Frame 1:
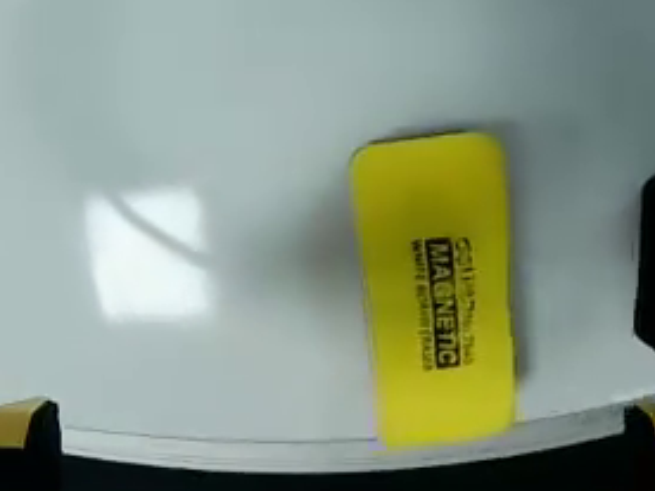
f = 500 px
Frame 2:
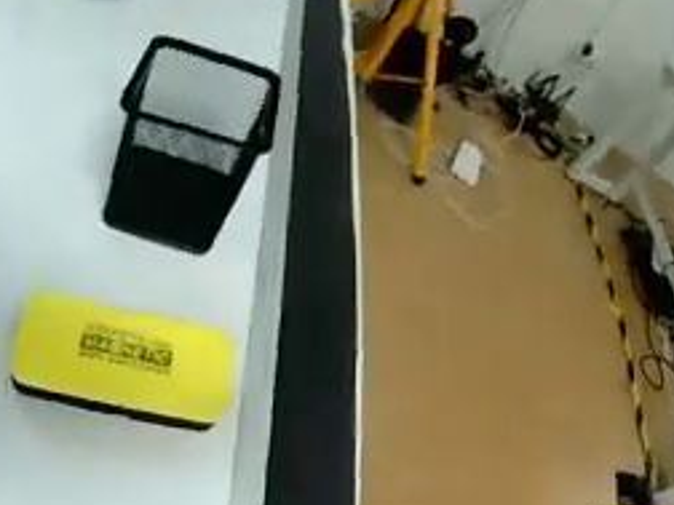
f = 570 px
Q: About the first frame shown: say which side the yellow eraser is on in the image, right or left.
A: Right
